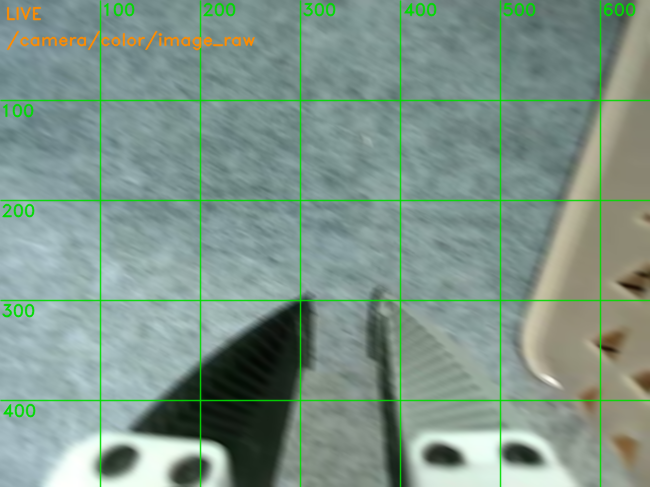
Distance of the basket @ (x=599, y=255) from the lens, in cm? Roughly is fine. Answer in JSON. {"answer_cm": 11}
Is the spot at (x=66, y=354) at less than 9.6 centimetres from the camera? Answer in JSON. {"answer": false}
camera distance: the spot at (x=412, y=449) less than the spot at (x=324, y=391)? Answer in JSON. {"answer": true}
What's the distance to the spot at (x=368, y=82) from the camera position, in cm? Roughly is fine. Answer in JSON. {"answer_cm": 12}
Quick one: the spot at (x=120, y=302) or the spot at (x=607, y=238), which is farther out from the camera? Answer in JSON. {"answer": "spot at (x=120, y=302)"}
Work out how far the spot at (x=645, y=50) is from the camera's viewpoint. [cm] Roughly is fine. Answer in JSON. {"answer_cm": 11}
